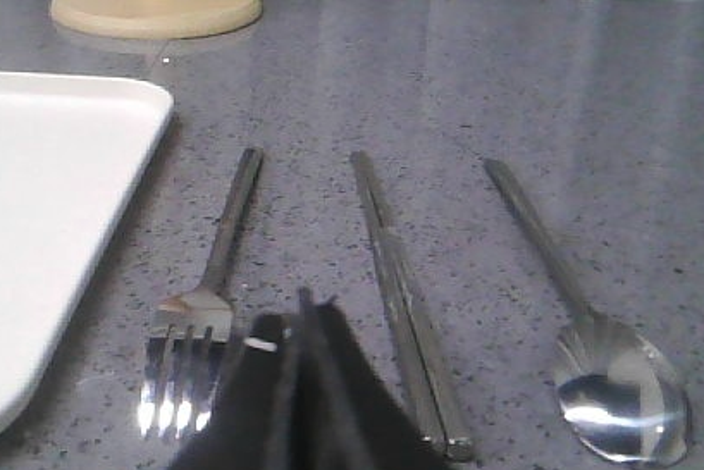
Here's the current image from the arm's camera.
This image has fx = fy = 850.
Scanning the image column by column from right to left, which do you reach first, the fork @ (207, 302) or the spoon @ (592, 327)? Answer: the spoon
Should a rope on the spoon @ (592, 327) be pulled rightwards to centre it in the frame? Answer: no
After spinning the image a half circle, would the fork @ (207, 302) lie right or left of centre? Answer: right
